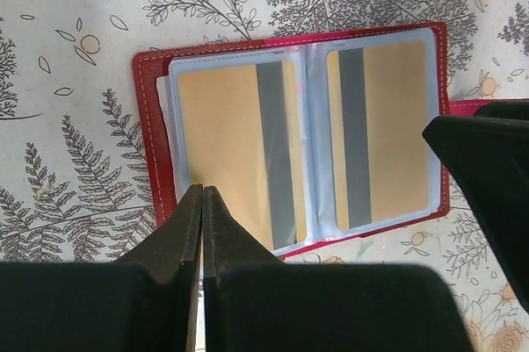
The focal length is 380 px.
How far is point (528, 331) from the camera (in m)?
0.250
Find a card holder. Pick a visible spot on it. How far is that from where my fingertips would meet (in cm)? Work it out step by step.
Where the fingertips would meet: at (203, 193), depth ≈ 14.9 cm
Card holder: at (299, 113), depth ≈ 17.0 cm
Forward = object depth - fingertip depth = 17.0 - 14.9 = 2.1 cm
Right of the fingertips ≈ 4.3 cm
Down from the fingertips ≈ -3.3 cm
Distance = √(forward² + right² + down²) = √(2.1² + 4.3² + (-3.3)²) = 5.8 cm
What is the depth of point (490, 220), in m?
0.137
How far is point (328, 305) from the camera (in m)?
0.031
